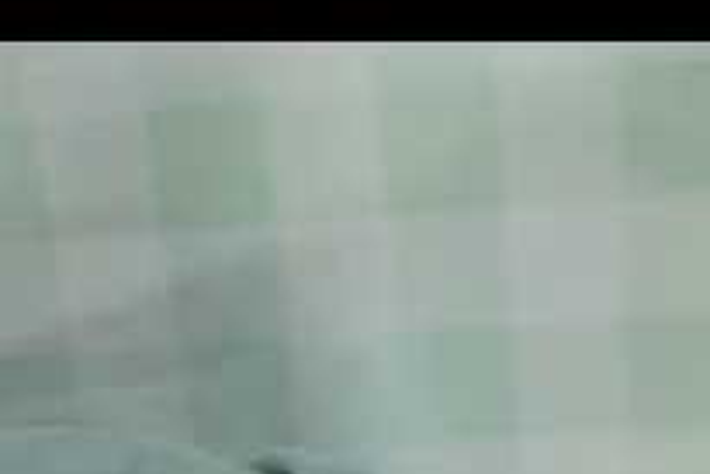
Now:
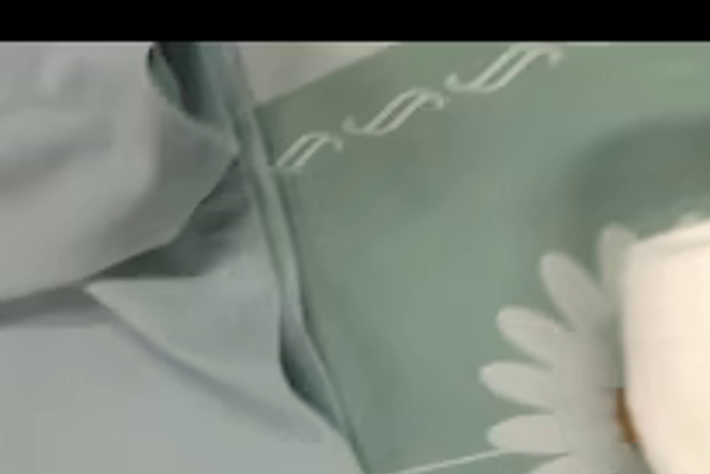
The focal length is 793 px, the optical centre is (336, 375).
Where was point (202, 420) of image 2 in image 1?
out of view
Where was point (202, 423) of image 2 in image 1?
out of view
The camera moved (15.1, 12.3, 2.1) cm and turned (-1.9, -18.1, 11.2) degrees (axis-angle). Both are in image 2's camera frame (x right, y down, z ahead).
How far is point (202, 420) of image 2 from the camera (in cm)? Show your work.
In image 1: out of view, so can't triangulate
Depth by eye ≈ 30.8 cm
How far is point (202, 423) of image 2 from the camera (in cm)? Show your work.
In image 1: out of view, so can't triangulate
Depth by eye ≈ 30.8 cm
